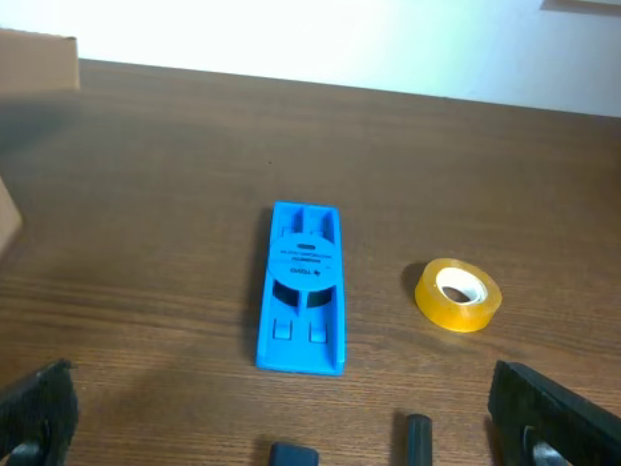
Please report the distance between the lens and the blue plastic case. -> 27.7 cm
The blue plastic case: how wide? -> 5.2 cm
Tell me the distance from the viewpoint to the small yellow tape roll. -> 29.0 cm
